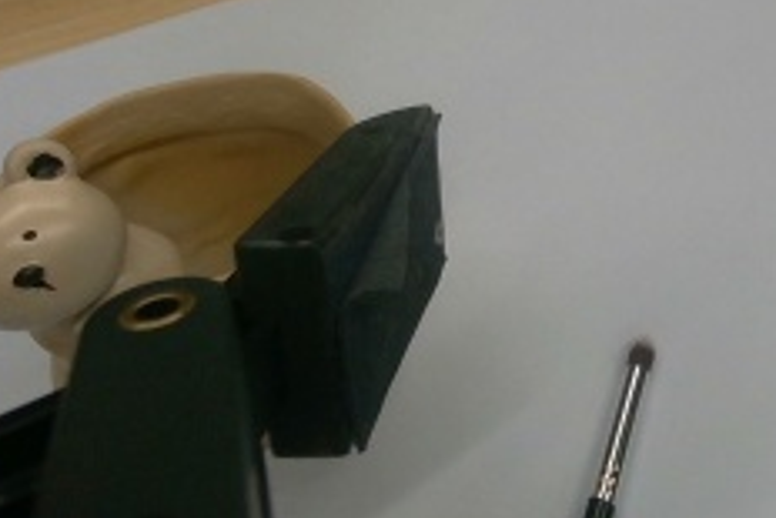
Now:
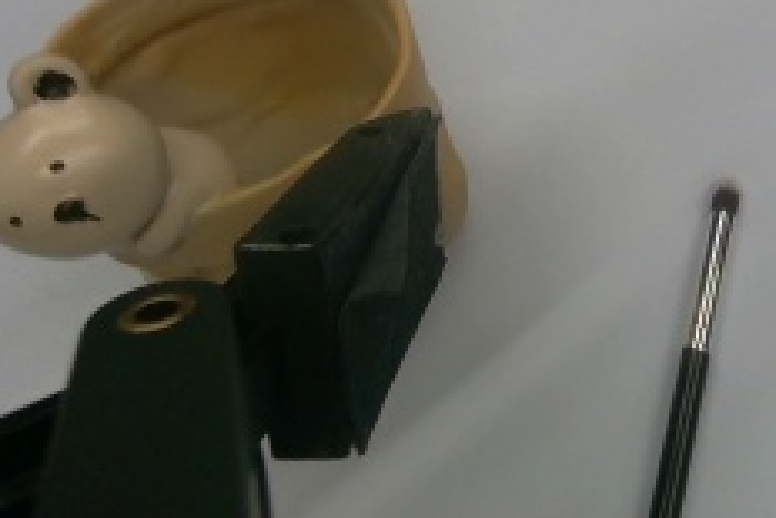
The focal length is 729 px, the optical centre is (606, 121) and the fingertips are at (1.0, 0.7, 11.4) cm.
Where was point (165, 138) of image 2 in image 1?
[129, 231]
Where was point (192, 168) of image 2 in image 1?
[144, 264]
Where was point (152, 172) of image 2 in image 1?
[111, 255]
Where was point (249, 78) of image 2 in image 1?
[204, 204]
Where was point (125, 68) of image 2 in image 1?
[97, 175]
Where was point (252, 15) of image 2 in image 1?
[222, 143]
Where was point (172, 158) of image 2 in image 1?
[129, 251]
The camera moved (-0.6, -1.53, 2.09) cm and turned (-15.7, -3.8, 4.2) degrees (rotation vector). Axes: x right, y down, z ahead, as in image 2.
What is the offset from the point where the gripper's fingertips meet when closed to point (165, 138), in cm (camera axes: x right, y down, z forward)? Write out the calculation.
Match in image 1: (129, 231)
Lens distortion: small
Without the rotation = (129, 231) rotated by (15.7, 3.8, -4.2) degrees = (201, 61)
Parallax in y = 61 - 138 = -77 px
Pixels from centre = 61 - 121 = -60 px
Depth = (focal length · move down - pixels from centre · move ahead) / parallax = (729 · (-1.53) - (-60) · 2.09) / (-77) = (-1115.37 - (-125.4)) / (-77) = -989.97 / (-77) = 12.9 cm
Right of the camera = (x - centre x) · depth / focal length = (165 - 606) · 12.9 / 729 = -7.8 cm
Down from the camera = (y - centre y) · depth / focal length = (138 - 121) · 12.9 / 729 = 0.3 cm
From the fingertips = (right, down, depth) - fingertips = (-7.8, 0.3, 12.9) - (1.0, 0.7, 11.4) = (-8.8, -0.4, 1.5) cm
Between the fingers? no
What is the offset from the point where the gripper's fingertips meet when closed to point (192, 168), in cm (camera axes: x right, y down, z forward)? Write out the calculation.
Match in image 1: (144, 264)
Lens distortion: small
Without the rotation = (144, 264) rotated by (15.7, 3.8, -4.2) degrees = (222, 91)
Parallax in y = 91 - 168 = -77 px
Pixels from centre = 91 - 121 = -30 px
Depth = (focal length · move down - pixels from centre · move ahead) / parallax = (729 · (-1.53) - (-30) · 2.09) / (-77) = (-1115.37 - (-62.7)) / (-77) = -1052.67 / (-77) = 13.7 cm
Right of the camera = (x - centre x) · depth / focal length = (192 - 606) · 13.7 / 729 = -7.8 cm
Down from the camera = (y - centre y) · depth / focal length = (168 - 121) · 13.7 / 729 = 0.9 cm
From the fingertips = (right, down, depth) - fingertips = (-7.8, 0.9, 13.7) - (1.0, 0.7, 11.4) = (-8.8, 0.2, 2.3) cm
Between the fingers? no
